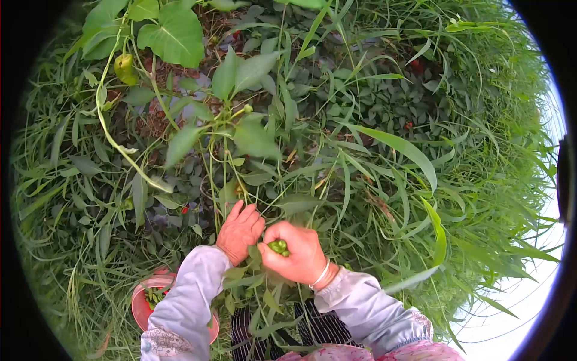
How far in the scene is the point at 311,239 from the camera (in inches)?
9.49

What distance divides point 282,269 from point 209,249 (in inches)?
6.45

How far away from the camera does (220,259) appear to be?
1.021ft

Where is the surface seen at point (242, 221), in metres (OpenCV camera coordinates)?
(-0.097, 0.082, 0.358)

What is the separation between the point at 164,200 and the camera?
1.342ft

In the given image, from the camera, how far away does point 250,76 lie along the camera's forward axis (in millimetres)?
163

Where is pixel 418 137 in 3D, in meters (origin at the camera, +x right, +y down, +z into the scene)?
(0.380, -0.127, 0.440)

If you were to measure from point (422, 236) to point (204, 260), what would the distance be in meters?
0.519

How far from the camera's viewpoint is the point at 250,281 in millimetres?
305

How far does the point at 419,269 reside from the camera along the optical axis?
1.094ft

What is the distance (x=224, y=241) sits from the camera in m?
0.342

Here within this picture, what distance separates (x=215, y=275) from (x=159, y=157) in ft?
1.302

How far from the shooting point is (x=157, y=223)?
546mm

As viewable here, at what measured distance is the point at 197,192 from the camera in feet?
1.419

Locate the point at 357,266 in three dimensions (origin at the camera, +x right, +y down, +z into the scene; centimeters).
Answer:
(21.6, 27.5, 51.9)
